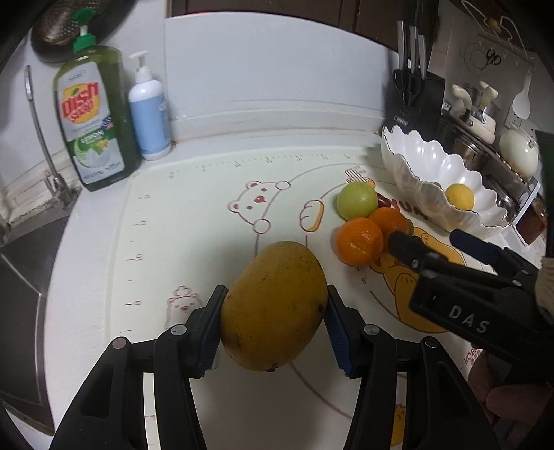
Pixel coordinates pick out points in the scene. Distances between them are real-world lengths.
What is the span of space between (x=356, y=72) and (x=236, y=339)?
0.537 metres

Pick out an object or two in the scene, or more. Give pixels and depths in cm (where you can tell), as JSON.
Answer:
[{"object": "green dish-soap bottle", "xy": [92, 114]}, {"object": "yellow mango", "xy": [274, 306], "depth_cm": 8.8}, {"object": "white pump bottle", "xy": [149, 111], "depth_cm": 23.7}, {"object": "sink", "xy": [21, 263]}]

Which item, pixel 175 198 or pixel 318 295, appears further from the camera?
pixel 175 198

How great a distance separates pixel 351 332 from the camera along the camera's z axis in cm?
7.5

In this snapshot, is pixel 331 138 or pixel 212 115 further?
pixel 331 138

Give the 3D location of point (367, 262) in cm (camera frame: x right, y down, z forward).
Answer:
(8.5, 2.5, 18.1)

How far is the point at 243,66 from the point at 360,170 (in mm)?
281

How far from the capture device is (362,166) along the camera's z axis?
0.337 meters

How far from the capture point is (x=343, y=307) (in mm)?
93

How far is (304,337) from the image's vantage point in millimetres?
88

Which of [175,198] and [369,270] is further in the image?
[175,198]

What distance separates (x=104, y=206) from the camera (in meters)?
0.226

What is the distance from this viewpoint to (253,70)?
0.999 feet

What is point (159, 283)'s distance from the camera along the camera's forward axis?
169 millimetres

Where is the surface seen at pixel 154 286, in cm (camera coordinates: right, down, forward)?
(-10.9, 4.6, 16.7)

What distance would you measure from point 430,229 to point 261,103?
37.4cm

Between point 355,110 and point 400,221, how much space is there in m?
0.389

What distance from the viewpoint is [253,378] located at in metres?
0.128
